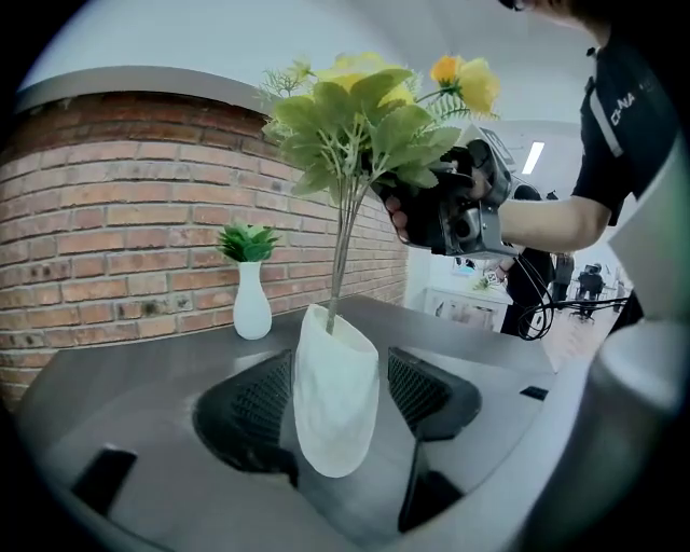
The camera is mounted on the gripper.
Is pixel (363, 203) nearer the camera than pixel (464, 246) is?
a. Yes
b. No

b

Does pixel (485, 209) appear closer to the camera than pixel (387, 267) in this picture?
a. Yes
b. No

a

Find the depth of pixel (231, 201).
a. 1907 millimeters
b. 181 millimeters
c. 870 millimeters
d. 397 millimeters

d

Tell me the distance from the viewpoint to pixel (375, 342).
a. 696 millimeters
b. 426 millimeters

b

